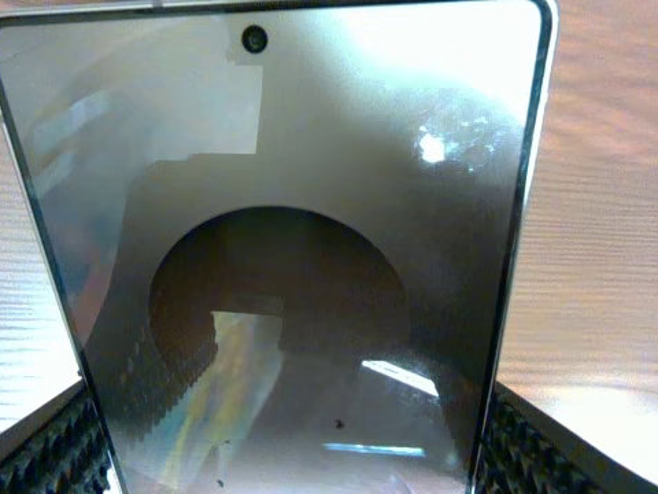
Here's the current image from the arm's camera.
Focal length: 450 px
Q1. Which one's nearer, the spot at pixel (296, 306) or the spot at pixel (573, 401)? Tell me briefly.
A1. Going with the spot at pixel (296, 306).

Q2. What's the range from the camera to the spot at pixel (422, 356)? Answer in a sentence.
A2. Its depth is about 79 millimeters.

Q3. The spot at pixel (11, 170) and the spot at pixel (424, 446): which of them is farther from the lens? Answer in a sentence.
A3. The more distant is the spot at pixel (11, 170).

